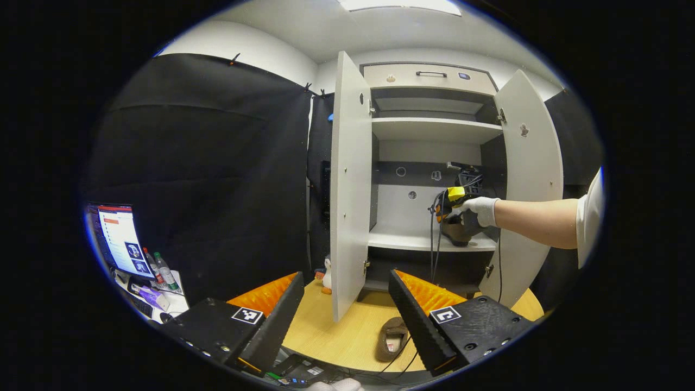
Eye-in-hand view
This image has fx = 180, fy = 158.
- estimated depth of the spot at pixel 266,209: 80 centimeters
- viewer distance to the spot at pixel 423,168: 69 centimeters
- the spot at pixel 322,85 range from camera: 125 centimeters
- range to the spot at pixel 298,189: 98 centimeters
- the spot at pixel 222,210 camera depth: 61 centimeters
